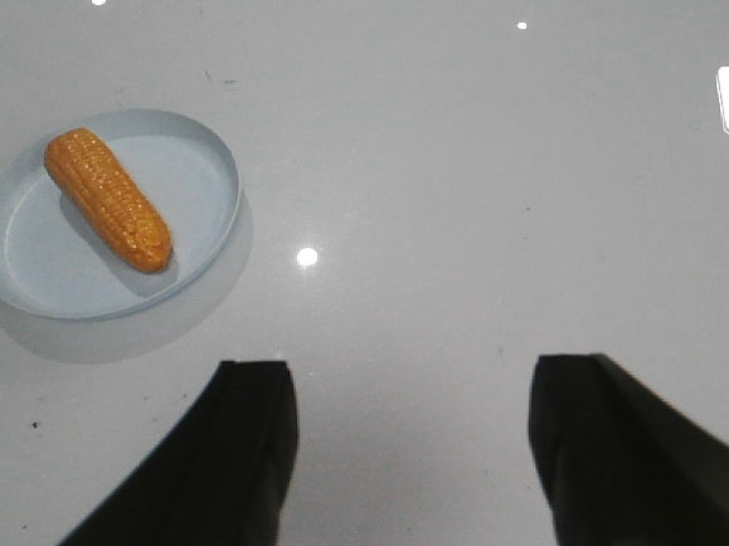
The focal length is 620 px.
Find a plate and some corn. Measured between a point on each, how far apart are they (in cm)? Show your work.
Plate: pixel (59, 272), depth ≈ 43.4 cm
Corn: pixel (82, 165), depth ≈ 43.3 cm
Gap across the image ≈ 7.6 cm
Depth gap = 43.4 - 43.3 = 0.1 cm
Total distance = √(gap across the image² + depth gap²) = √(7.6² + 0.1²) = 7.6 cm
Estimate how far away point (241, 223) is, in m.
0.457
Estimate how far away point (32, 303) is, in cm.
41.9
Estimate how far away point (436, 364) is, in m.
0.393
